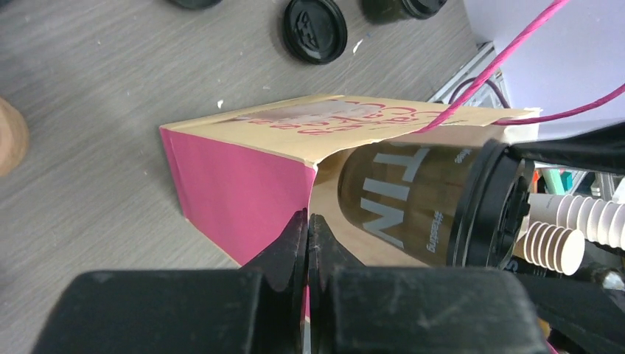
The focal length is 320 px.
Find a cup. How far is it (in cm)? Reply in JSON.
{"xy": [435, 197], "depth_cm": 16.6}
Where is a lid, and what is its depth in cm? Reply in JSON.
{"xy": [313, 26], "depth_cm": 41.5}
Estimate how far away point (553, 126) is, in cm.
62.5
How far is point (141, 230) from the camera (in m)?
0.35
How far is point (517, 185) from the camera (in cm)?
16.8
